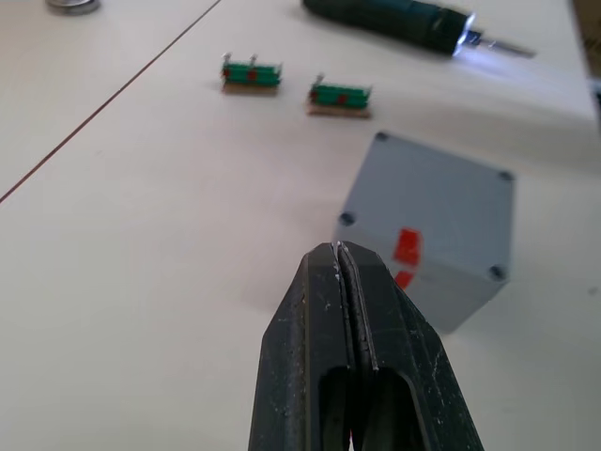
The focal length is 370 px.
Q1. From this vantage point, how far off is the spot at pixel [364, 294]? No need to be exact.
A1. 69 mm.

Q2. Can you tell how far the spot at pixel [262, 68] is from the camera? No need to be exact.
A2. 292 mm.

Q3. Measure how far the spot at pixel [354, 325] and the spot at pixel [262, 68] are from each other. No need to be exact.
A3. 272 mm.

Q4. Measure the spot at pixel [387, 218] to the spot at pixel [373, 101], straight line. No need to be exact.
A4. 183 mm.

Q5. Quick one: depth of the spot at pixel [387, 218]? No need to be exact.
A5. 162 mm.

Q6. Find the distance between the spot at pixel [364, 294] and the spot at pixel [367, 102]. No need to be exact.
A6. 256 mm.

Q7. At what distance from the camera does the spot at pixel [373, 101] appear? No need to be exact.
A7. 312 mm.

